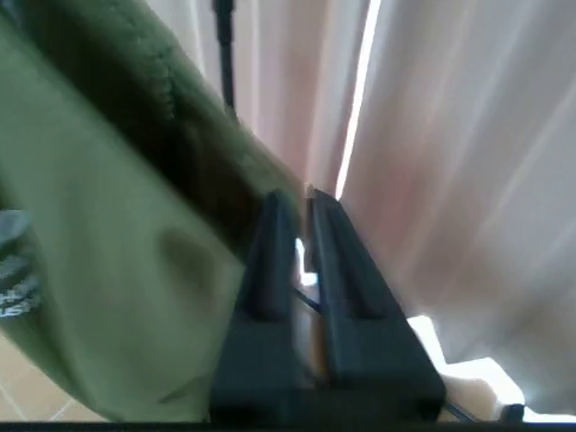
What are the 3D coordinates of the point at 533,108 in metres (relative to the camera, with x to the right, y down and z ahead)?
(0.345, -0.151, 0.557)

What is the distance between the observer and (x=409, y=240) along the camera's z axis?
890 millimetres

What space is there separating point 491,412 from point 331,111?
814 mm

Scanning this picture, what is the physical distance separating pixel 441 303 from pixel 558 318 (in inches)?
9.78

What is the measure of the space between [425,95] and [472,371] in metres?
0.73

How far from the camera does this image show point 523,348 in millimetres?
926

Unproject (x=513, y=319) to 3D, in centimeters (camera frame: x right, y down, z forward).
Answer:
(50.2, 23.2, 88.2)

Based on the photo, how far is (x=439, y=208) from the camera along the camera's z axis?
0.78 metres

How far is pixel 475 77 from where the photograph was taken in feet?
1.87

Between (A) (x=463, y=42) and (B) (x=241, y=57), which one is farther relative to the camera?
(B) (x=241, y=57)

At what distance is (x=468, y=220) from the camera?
0.76m

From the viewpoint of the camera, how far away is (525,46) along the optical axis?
0.51 m

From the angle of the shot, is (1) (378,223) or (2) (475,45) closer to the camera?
(2) (475,45)

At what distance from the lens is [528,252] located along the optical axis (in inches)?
28.84

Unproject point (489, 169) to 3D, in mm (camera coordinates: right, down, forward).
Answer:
(335, -76, 659)

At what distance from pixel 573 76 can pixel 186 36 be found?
69.5 centimetres

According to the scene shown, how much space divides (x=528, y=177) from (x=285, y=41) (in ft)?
1.57

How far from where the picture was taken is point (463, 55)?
0.56 m

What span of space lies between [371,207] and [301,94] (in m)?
0.29

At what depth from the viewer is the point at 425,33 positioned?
0.57 meters
